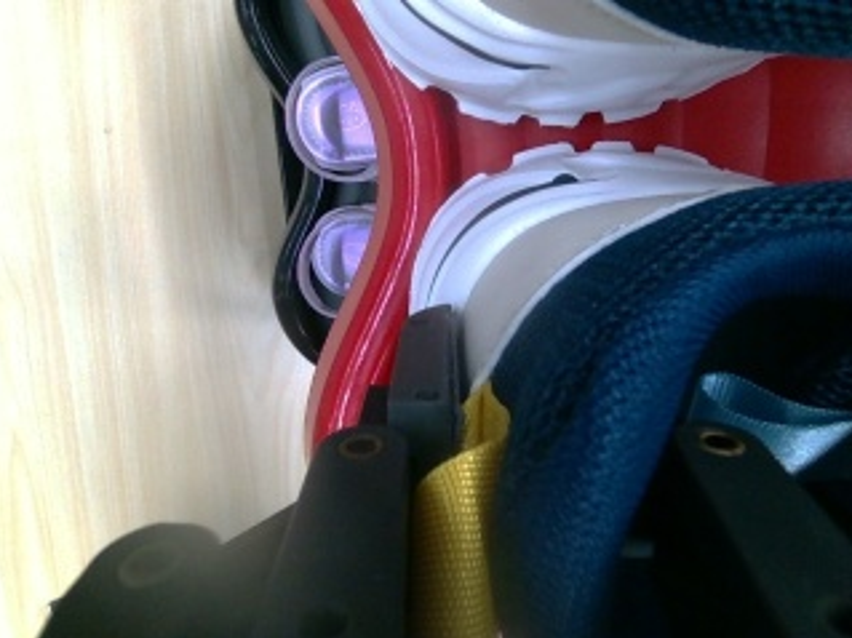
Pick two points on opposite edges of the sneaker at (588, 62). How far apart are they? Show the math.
True span ≈ 7.9 cm
Endpoints: (393, 62), (757, 62)
Apparent span = 757 − 393 = 364 px
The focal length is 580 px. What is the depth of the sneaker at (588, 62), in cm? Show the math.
Distance = focal length × true span ÷ apparent span = 580 × 7.9 ÷ 364 = 12.6 cm
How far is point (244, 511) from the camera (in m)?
0.48
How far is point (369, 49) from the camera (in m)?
0.14
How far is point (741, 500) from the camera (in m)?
0.06
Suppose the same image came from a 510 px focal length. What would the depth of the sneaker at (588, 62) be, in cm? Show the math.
Distance = focal length × true span ÷ apparent span = 510 × 7.9 ÷ 364 = 11.1 cm
